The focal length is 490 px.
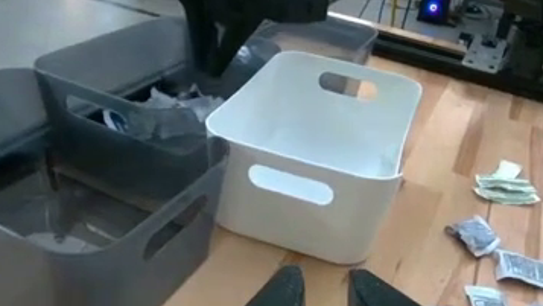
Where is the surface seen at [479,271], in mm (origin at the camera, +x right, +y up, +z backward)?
(161, -92, -368)

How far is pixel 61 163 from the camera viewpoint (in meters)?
0.420

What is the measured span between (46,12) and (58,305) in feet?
11.659

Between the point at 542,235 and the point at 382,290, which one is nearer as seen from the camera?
the point at 382,290

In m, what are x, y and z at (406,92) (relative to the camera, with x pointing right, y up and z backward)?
(0.126, 0.056, -0.462)

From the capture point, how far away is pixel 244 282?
33.5cm

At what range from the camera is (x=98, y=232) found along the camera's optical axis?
36.5 centimetres

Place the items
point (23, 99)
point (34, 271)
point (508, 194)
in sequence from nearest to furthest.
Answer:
point (34, 271) → point (23, 99) → point (508, 194)

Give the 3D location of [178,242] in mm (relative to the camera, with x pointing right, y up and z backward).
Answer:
(-56, -55, -298)

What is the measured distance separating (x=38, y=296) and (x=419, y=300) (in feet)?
0.796

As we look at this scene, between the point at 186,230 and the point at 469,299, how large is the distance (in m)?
0.206

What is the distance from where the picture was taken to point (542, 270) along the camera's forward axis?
37.1 centimetres

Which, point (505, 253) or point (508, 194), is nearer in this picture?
point (505, 253)

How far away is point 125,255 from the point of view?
0.817 feet

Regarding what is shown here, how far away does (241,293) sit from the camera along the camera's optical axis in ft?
1.070

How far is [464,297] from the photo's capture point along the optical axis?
344 millimetres

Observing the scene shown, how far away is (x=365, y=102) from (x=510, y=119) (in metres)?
0.256

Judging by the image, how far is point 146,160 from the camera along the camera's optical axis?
376 millimetres

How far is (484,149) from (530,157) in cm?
5.2

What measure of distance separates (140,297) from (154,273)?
1.6cm

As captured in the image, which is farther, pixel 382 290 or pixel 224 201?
pixel 224 201

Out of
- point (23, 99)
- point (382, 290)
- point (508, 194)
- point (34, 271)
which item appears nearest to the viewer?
point (382, 290)

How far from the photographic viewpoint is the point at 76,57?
441mm
